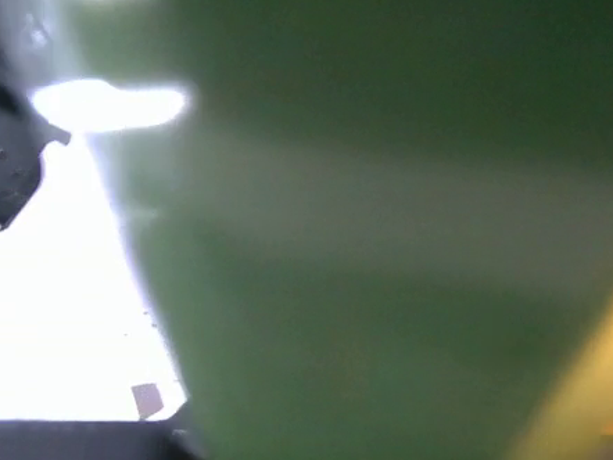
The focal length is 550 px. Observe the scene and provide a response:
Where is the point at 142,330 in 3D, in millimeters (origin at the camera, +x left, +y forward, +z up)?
(139, 459, -86)

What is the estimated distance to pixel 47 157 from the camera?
293 mm

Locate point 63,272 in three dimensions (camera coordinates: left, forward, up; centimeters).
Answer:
(19.9, 44.6, -3.5)

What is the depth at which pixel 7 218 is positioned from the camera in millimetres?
304

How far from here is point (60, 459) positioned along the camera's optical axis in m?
0.032

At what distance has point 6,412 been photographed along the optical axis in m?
0.422

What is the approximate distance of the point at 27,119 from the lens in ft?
0.910

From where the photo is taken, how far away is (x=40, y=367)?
0.434 m

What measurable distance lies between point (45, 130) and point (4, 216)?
0.058 m

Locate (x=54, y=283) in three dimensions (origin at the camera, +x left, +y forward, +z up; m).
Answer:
(0.206, 0.445, -0.044)

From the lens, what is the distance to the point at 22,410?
42.7 cm

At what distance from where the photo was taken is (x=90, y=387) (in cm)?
44.3

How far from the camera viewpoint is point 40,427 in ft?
0.111
